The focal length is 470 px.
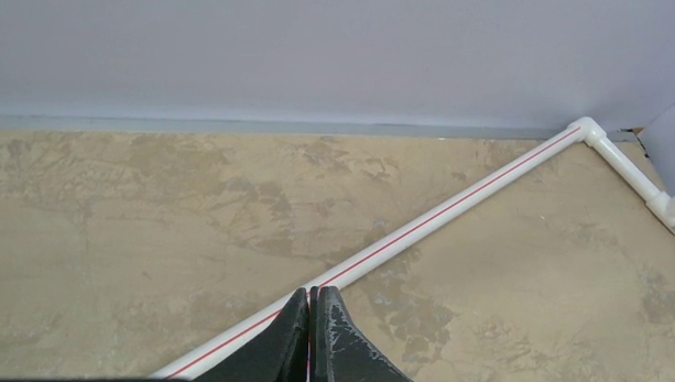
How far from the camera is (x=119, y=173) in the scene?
0.535m

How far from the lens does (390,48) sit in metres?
0.586

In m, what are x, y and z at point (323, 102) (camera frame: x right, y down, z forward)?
(-0.019, -0.118, 0.645)

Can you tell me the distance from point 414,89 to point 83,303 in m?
0.478

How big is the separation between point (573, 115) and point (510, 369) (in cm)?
47.5

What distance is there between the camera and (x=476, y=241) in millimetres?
619

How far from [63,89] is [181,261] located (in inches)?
9.39

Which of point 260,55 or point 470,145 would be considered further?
point 470,145

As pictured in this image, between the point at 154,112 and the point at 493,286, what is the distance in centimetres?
47.3

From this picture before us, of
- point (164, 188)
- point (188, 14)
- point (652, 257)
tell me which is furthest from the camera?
point (652, 257)

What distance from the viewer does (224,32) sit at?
51.5 cm

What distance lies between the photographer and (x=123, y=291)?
46.5 centimetres

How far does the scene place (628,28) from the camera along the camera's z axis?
2.110 ft

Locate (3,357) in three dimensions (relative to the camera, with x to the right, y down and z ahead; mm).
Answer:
(-292, 145, 406)

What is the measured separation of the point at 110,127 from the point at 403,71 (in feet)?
1.207

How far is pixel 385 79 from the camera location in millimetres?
631

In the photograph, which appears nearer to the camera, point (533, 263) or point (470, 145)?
point (533, 263)

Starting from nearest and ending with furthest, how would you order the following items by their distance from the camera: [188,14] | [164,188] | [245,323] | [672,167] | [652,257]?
[245,323] → [188,14] → [164,188] → [652,257] → [672,167]

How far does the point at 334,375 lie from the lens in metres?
0.078

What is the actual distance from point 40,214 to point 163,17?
0.237m

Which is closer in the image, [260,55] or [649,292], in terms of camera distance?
[260,55]

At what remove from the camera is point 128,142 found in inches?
22.08

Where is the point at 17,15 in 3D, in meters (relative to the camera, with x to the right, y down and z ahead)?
(-0.301, -0.164, 0.453)
